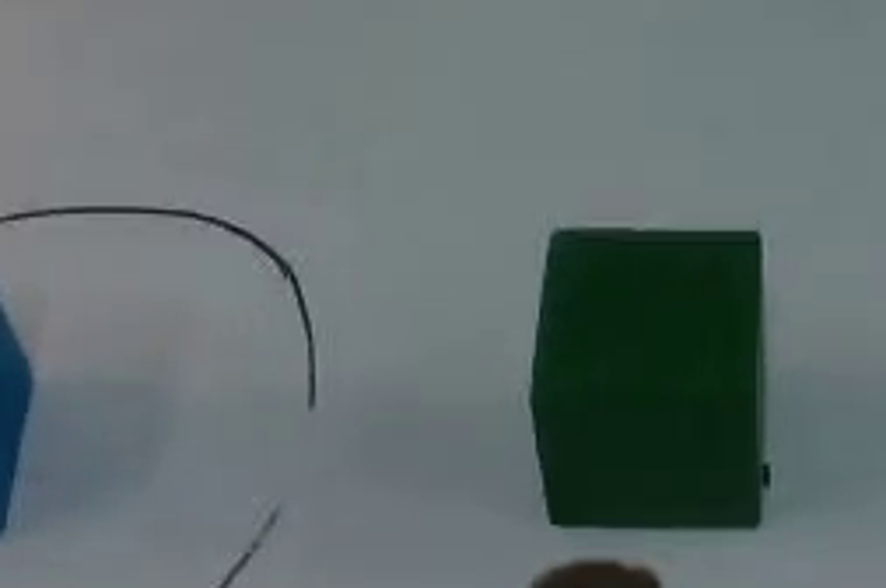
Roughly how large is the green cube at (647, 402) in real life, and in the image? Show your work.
Actual size ≈ 6.7 cm
Opposite edges: (647, 232), (647, 526)
Size in the image = 526 - 232 = 294 px
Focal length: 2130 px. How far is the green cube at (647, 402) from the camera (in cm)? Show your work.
Distance from the camera = focal length · actual size / size in the image = 2130 · 6.7 / 294 = 48.5 cm
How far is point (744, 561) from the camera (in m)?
0.479
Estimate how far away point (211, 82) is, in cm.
60.1
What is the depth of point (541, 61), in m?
0.602
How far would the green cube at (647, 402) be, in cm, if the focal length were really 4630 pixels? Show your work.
Distance from the camera = focal length · actual size / size in the image = 4630 · 6.7 / 294 = 105.5 cm
